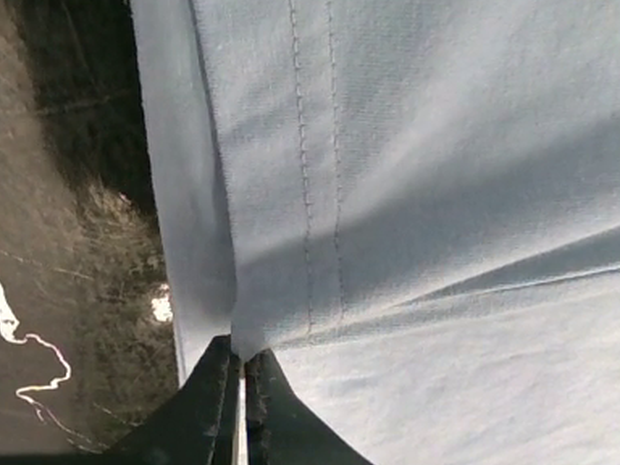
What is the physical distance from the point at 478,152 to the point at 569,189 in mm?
25

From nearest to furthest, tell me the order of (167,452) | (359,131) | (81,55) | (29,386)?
(167,452)
(81,55)
(359,131)
(29,386)

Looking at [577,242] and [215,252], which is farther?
[577,242]

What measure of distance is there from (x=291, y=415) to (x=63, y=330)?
0.269 ft

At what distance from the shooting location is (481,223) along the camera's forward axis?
152 millimetres

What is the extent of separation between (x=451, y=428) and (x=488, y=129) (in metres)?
0.110

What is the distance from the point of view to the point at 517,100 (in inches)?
5.44

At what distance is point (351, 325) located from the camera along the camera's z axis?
0.537 ft

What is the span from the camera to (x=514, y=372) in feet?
0.646

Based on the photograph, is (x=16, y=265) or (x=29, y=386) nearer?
(x=16, y=265)

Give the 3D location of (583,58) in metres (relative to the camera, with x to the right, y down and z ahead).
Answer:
(0.055, -0.035, 0.135)

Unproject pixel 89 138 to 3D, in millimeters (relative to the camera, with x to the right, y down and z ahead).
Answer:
(-43, -18, 120)

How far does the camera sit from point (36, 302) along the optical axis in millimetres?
143

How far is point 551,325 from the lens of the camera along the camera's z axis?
186 mm

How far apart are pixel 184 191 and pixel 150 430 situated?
2.28 inches

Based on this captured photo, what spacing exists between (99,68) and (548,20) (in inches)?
3.37

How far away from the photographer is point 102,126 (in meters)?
0.119

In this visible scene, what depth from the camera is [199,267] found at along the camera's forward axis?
0.143 metres

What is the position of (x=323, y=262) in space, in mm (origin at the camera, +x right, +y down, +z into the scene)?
(3, 7, 148)

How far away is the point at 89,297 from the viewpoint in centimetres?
14.6

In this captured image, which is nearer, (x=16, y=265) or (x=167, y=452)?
(x=167, y=452)

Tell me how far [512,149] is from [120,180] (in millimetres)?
86

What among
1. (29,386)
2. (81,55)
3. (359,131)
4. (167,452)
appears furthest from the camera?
(29,386)
